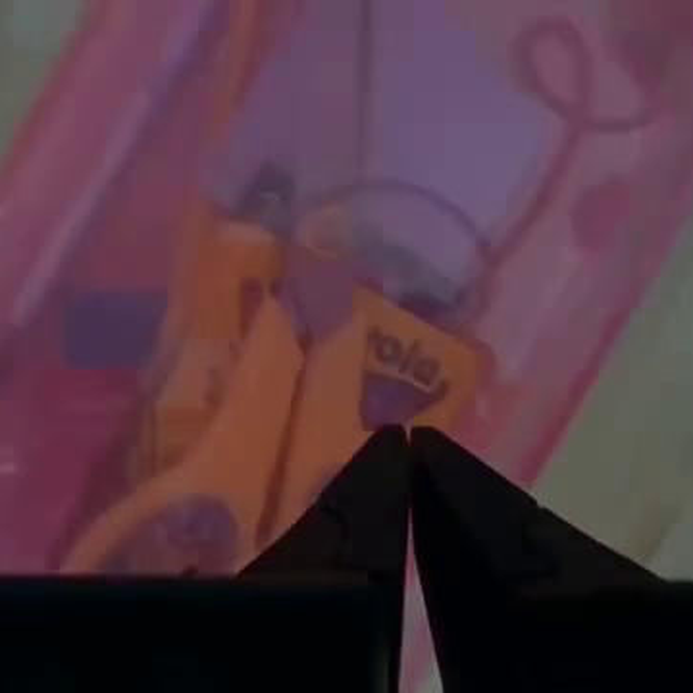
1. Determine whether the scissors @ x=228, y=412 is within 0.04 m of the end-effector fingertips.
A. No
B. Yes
A
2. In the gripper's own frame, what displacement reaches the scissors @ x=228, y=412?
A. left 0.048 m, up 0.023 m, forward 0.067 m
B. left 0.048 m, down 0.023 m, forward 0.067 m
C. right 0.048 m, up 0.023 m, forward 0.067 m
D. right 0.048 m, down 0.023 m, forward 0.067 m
B
